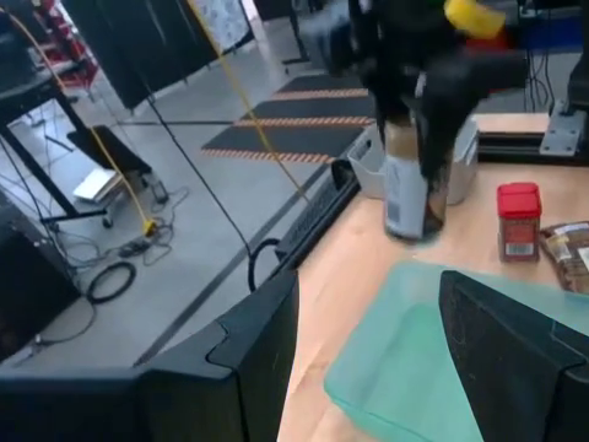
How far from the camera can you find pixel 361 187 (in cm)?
69.4

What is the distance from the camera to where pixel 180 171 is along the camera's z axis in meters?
3.224

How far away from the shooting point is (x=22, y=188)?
316.0cm

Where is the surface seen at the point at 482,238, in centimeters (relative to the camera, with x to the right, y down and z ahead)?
(26.2, 2.5, 53.0)

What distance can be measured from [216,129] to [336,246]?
10.980 feet

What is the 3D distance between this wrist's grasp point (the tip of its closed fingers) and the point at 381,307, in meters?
0.350

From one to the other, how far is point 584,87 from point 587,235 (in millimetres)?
210

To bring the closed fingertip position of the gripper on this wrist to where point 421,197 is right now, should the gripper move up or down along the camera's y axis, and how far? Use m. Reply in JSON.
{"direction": "up", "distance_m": 0.041}

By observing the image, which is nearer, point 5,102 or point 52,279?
point 52,279

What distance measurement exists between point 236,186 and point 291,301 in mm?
2694

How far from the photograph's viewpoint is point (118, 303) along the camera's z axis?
6.960 ft

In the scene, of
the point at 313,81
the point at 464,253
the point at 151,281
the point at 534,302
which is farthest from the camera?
the point at 313,81

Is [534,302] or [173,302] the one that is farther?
[173,302]

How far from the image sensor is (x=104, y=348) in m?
1.885

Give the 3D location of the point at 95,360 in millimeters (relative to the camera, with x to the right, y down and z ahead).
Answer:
(-885, 623, 1847)

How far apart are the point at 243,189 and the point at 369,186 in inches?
80.28

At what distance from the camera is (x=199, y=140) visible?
3.654 meters

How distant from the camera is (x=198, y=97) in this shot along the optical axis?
4695 mm

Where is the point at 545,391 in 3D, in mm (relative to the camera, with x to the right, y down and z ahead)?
(40, 27, 59)

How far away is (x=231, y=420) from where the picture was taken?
59mm

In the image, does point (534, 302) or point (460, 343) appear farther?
point (534, 302)

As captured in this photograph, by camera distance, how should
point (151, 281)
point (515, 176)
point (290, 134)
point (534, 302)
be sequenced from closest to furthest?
1. point (534, 302)
2. point (515, 176)
3. point (151, 281)
4. point (290, 134)

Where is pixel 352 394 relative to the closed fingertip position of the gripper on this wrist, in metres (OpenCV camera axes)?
(0.042, 0.165, 0.308)

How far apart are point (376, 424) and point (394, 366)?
3.58 inches

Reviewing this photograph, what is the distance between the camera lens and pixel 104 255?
252.3 centimetres

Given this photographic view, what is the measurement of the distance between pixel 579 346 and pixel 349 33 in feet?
0.788

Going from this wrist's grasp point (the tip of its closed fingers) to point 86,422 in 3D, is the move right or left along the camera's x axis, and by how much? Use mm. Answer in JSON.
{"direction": "left", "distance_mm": 40}
